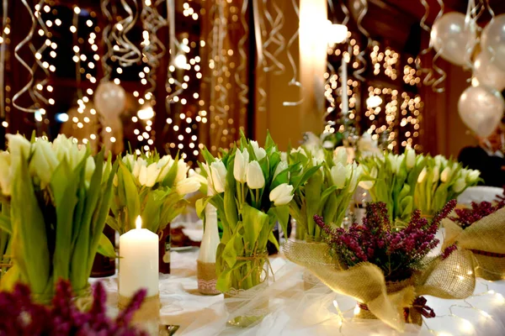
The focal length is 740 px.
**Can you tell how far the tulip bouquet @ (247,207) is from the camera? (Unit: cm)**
That's 140 cm.

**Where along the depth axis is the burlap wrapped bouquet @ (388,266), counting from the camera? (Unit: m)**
The camera is 1.32 m from the burlap wrapped bouquet @ (388,266).

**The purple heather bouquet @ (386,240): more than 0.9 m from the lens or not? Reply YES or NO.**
YES

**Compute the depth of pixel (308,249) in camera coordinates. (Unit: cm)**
I'd say 140 cm.

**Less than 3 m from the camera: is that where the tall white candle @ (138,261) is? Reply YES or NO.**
YES

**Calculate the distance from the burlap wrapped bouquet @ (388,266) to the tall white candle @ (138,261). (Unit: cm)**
Estimated: 45 cm.

